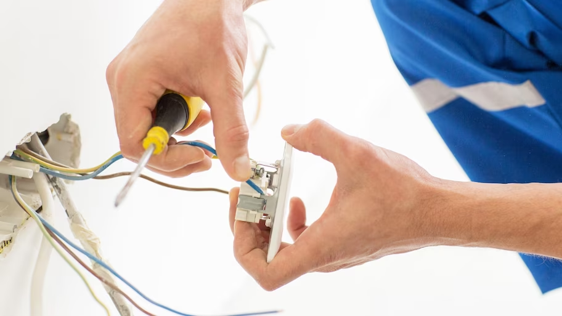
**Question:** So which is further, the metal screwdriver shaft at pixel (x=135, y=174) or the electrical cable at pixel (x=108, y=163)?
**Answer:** electrical cable

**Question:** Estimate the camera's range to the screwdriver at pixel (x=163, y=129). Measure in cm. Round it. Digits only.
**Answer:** 39

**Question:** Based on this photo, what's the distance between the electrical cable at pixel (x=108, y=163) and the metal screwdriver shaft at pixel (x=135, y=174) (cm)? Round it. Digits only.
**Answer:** 10

